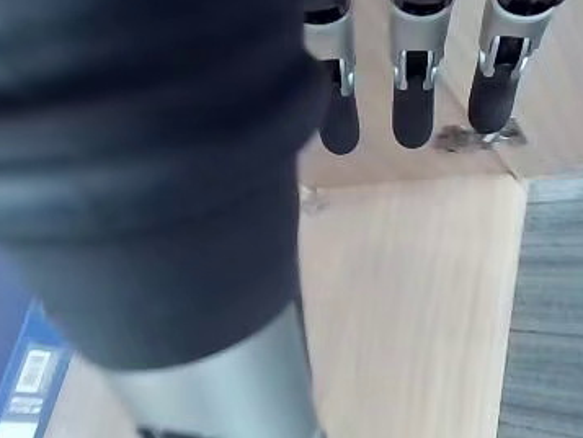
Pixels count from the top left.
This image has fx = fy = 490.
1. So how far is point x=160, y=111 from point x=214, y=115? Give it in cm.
about 0.5 centimeters
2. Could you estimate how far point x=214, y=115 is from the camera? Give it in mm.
about 48 millimeters
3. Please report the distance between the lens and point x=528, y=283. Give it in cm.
about 62.1 centimeters
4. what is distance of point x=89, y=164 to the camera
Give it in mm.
about 46 millimeters
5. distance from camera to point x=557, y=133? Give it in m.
about 0.532 meters
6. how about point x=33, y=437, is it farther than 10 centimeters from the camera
yes
